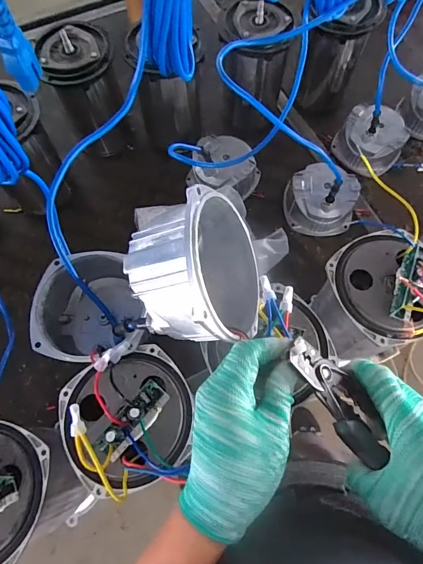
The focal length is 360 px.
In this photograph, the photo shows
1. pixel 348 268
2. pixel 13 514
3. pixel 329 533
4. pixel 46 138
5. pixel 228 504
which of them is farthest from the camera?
pixel 46 138

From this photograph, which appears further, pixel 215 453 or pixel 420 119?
pixel 420 119

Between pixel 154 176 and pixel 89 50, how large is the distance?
24.9 centimetres

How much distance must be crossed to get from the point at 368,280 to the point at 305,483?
0.232 metres

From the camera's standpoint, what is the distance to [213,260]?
1.272 feet

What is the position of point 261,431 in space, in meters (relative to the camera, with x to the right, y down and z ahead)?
(0.036, 0.108, 0.261)

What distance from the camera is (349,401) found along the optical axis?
0.296 meters

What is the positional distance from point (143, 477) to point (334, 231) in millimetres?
550

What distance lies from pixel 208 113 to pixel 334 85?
27.7 centimetres

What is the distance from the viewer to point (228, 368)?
0.281m

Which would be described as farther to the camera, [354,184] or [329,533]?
[354,184]

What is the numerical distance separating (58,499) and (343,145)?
776 mm

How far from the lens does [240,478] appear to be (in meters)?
0.252

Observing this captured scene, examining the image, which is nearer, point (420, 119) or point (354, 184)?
point (354, 184)

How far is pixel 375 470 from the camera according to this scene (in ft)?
0.911

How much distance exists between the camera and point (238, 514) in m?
0.253

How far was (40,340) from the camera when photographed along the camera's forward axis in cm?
39.9

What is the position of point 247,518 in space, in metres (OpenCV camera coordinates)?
(0.025, 0.168, 0.256)

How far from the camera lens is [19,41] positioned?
0.253m

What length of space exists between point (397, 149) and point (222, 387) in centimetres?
66.4

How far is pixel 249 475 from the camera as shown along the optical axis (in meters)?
0.253

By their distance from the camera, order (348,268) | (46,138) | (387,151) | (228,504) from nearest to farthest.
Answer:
1. (228,504)
2. (348,268)
3. (46,138)
4. (387,151)

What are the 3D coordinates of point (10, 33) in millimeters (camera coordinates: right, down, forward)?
(-135, -167, 243)
